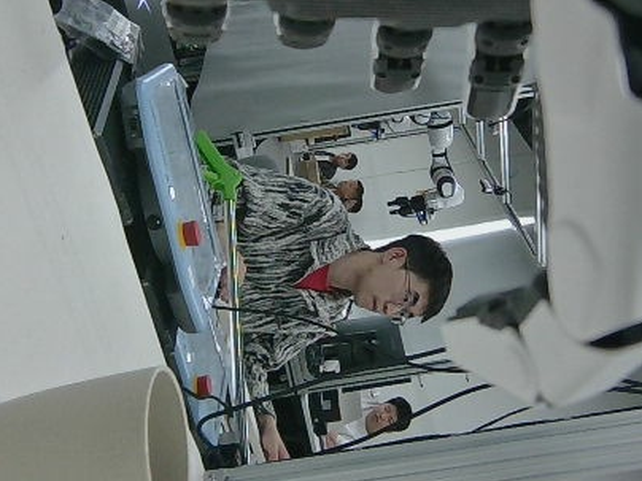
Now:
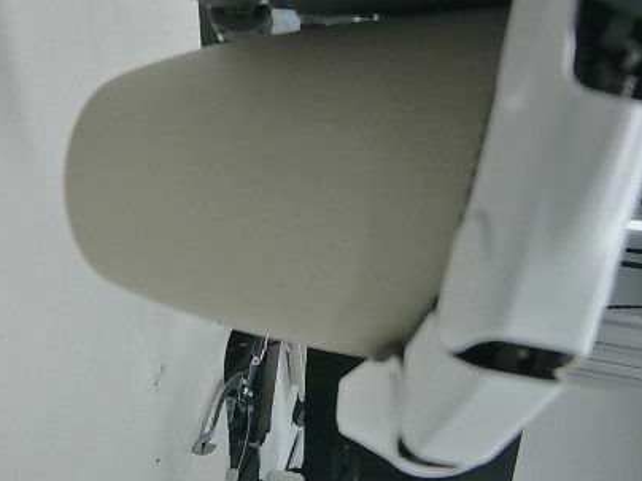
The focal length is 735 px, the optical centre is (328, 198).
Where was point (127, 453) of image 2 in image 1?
out of view
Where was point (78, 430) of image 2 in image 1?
out of view
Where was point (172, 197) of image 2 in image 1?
out of view
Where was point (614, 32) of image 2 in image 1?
on the gripper
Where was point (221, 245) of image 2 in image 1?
out of view
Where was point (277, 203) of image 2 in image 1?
out of view
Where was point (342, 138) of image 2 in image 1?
out of view
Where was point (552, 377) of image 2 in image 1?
on the gripper
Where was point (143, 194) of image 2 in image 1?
out of view
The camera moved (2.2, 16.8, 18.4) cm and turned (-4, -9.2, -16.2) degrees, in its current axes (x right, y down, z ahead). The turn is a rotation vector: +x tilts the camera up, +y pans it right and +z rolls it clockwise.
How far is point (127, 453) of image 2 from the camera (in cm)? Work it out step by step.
Same point in image 1: out of view, so can't triangulate
Depth ≈ 53.7 cm
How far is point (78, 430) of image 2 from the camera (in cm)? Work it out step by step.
Same point in image 1: out of view, so can't triangulate
Depth ≈ 45.8 cm
